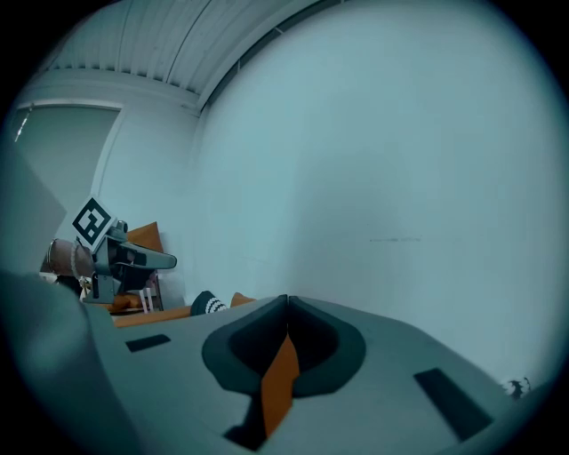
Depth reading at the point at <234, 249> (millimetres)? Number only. 596
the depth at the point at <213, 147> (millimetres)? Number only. 908
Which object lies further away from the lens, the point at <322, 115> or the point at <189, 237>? point at <189, 237>
